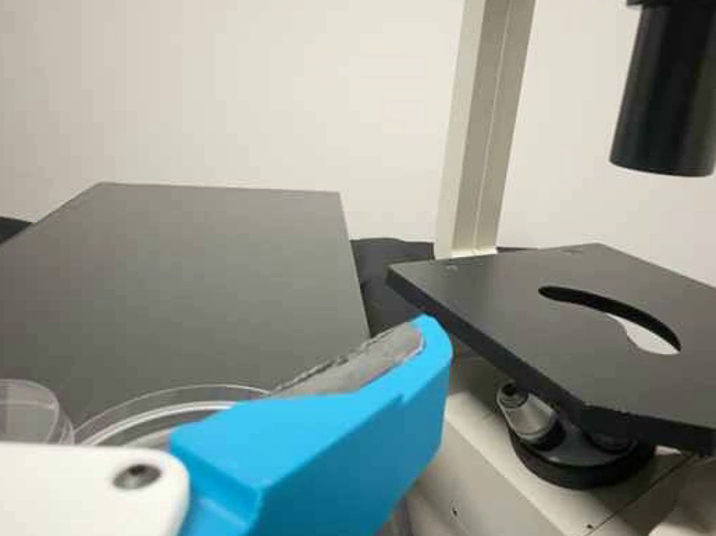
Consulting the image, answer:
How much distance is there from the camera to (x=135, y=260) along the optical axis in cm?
41.4

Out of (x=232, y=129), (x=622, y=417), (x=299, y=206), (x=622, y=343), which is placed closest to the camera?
(x=622, y=417)

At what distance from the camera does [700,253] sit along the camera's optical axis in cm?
114.2

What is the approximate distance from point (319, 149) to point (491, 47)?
67.6 cm

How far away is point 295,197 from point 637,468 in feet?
1.300

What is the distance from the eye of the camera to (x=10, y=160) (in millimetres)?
1016

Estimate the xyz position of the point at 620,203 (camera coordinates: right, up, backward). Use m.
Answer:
(0.473, 0.117, -1.099)

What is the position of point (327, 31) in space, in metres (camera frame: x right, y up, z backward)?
(-0.049, 0.380, -0.965)

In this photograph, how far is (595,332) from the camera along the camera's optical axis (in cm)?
28.9

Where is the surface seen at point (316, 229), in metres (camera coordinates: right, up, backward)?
(-0.036, 0.033, -0.515)

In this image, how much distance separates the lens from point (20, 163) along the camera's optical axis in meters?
1.019

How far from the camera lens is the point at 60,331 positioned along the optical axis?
12.58 inches

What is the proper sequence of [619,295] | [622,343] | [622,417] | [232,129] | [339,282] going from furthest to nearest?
1. [232,129]
2. [339,282]
3. [619,295]
4. [622,343]
5. [622,417]

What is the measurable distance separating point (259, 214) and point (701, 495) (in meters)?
0.390

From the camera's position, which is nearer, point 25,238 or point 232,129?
point 25,238

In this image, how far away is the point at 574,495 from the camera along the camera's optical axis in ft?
1.004

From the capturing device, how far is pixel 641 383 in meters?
0.245

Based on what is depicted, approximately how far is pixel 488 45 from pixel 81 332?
292 mm

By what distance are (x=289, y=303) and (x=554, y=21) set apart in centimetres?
83.1

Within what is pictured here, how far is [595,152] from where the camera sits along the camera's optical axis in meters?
1.063

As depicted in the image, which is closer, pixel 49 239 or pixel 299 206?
pixel 49 239

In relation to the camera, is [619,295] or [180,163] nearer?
[619,295]

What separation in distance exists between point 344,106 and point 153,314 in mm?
733
